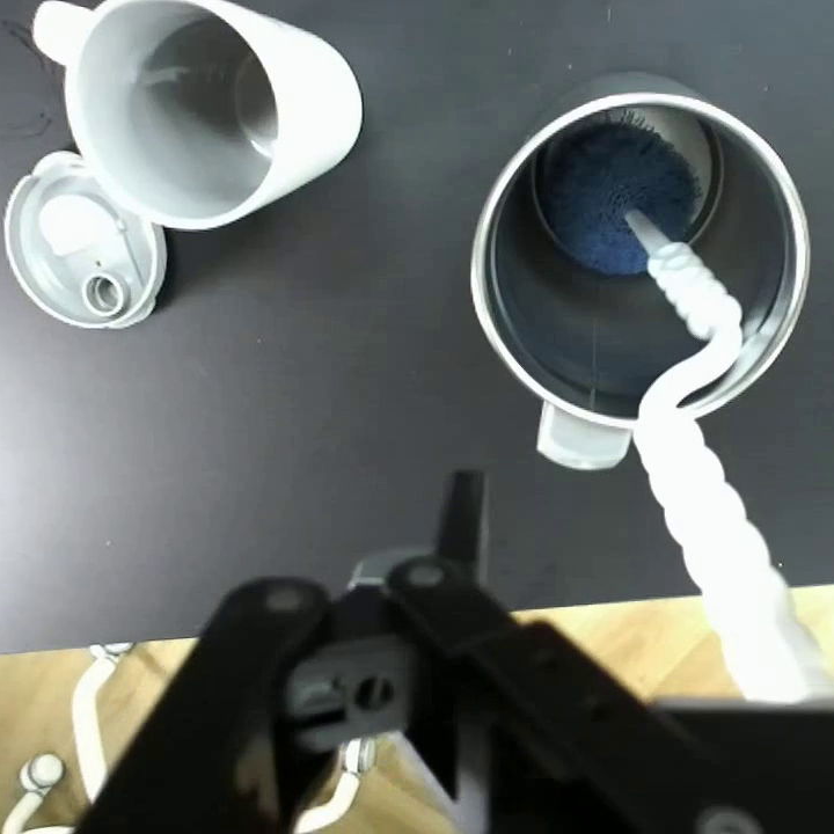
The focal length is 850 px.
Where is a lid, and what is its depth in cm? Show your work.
Location: (79, 261)
Opposite edges: (13, 192), (151, 311)
Size in the image = √((151 − 13)² + (311 − 192)²) = 182 px
Actual size ≈ 9.2 cm
Distance = focal length × actual size ÷ size in the image = 850 × 9.2 ÷ 182 = 43.0 cm
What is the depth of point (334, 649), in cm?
11.0
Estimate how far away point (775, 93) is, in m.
0.406
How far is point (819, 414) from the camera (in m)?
0.465
